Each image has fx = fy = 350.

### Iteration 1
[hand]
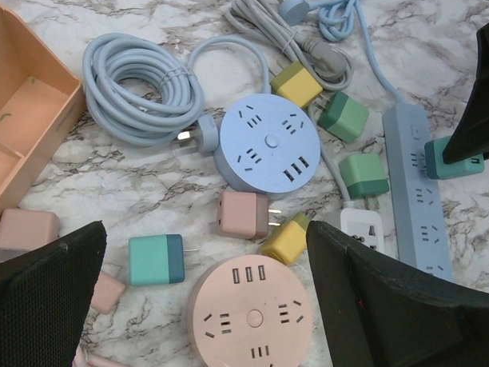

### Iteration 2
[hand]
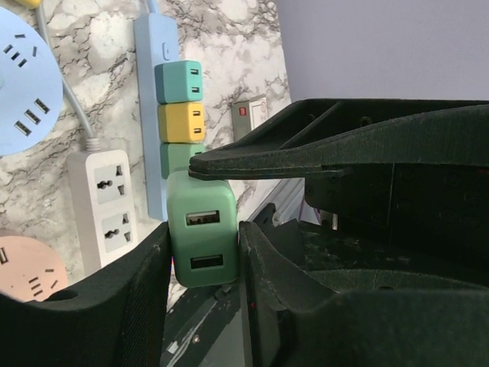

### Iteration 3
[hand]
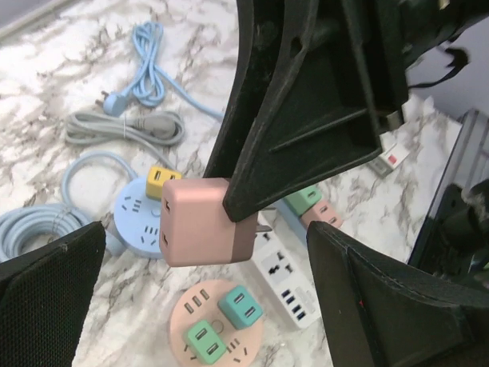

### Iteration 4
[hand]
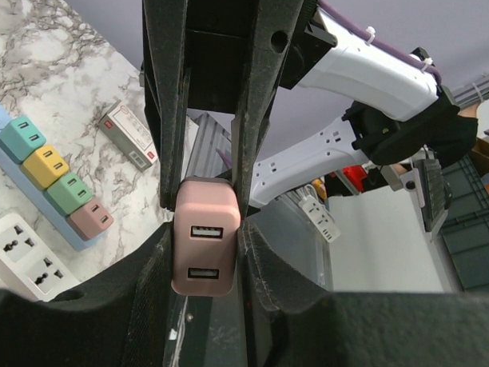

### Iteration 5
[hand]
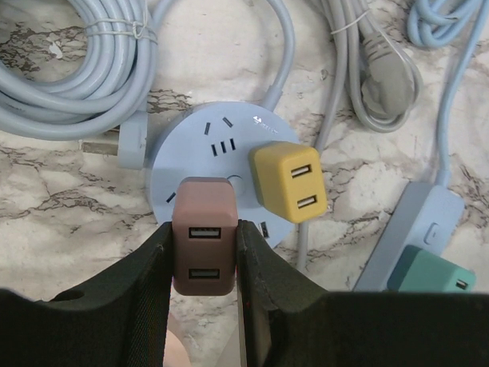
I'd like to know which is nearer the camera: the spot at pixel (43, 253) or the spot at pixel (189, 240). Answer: The spot at pixel (189, 240)
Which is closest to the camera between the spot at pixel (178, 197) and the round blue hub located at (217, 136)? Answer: The spot at pixel (178, 197)
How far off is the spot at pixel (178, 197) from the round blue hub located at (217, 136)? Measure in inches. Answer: 3.3 in
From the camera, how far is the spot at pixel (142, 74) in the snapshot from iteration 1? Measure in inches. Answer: 13.3 in
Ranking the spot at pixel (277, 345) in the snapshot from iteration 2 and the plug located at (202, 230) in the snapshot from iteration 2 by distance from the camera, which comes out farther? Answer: The plug located at (202, 230) in the snapshot from iteration 2
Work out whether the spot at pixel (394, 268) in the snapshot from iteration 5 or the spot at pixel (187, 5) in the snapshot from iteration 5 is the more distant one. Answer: The spot at pixel (394, 268) in the snapshot from iteration 5
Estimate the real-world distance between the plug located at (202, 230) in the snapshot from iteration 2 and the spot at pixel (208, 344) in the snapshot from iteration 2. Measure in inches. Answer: 18.2 in
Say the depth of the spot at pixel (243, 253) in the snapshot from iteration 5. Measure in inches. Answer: 4.2 in
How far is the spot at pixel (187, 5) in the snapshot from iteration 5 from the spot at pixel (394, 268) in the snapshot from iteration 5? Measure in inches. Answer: 9.9 in
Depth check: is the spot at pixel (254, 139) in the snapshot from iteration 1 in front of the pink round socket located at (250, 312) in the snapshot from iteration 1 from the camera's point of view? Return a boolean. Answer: False
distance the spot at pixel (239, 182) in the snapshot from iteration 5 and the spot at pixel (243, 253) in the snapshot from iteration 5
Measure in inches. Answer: 4.8 in
